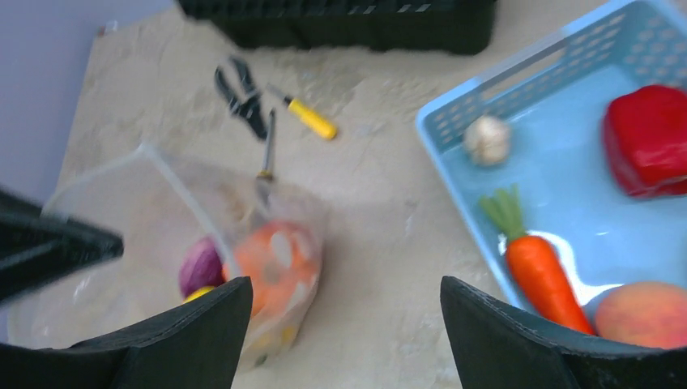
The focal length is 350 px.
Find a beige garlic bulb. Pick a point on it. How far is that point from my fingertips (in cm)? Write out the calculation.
Where the fingertips would meet: pixel (344, 285), depth ≈ 14.6 cm
Beige garlic bulb: pixel (488, 133), depth ≈ 33.4 cm
Forward = object depth - fingertip depth = 33.4 - 14.6 = 18.8 cm
Right of the fingertips ≈ 13.4 cm
Down from the fingertips ≈ -9.8 cm
Distance = sqrt(forward^2 + right^2 + down^2) = sqrt(18.8^2 + 13.4^2 + (-9.8)^2) = 25.1 cm
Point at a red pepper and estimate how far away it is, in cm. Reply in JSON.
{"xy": [645, 121], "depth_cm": 27.5}
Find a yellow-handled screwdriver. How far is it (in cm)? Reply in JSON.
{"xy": [311, 117], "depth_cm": 45.5}
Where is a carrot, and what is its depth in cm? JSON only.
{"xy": [535, 267], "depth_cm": 29.4}
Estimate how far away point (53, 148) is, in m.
0.679
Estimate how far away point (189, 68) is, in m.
0.604
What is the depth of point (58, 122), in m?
0.694
